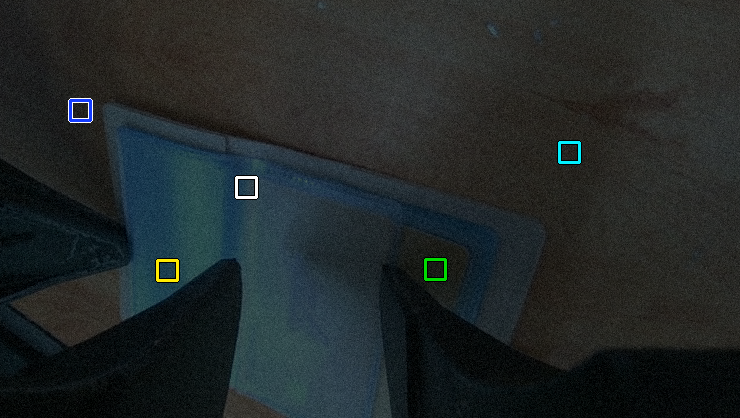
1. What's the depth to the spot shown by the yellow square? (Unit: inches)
7.6 inches
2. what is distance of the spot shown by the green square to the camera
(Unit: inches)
6.0 inches
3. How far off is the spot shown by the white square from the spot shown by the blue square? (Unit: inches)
3.4 inches
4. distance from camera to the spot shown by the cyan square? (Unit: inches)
5.2 inches
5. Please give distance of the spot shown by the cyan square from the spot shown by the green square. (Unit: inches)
1.9 inches
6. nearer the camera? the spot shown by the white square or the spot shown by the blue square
the spot shown by the white square
